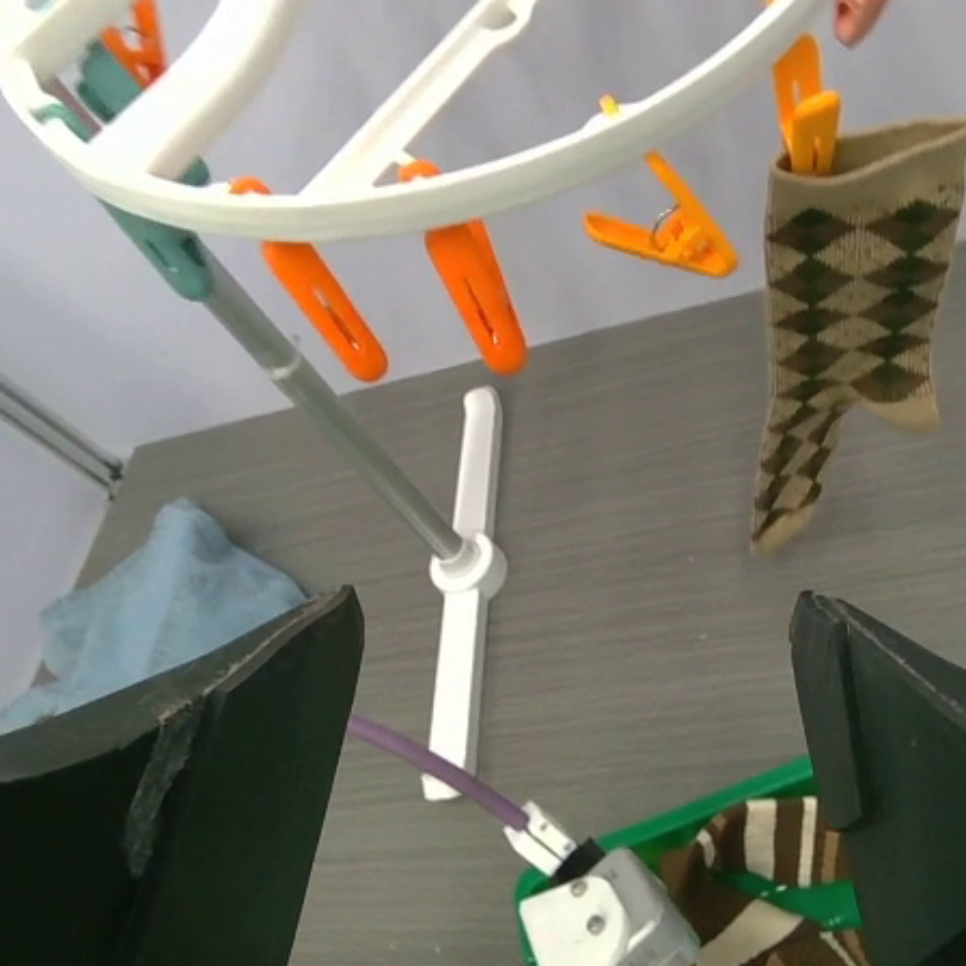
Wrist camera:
the orange clip z distance from camera: 0.276m
the sock fingertip range: 0.269m
the orange clip side-to-side offset: right by 0.072m
